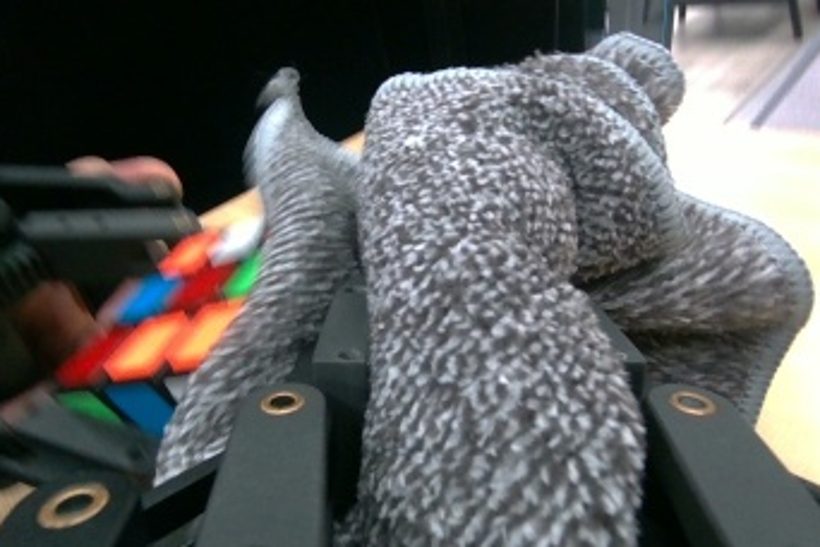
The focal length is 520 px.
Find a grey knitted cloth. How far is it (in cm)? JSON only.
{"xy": [528, 224], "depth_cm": 8.2}
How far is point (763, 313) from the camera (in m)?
0.103
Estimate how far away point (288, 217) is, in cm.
12.4
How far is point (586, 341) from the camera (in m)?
0.069
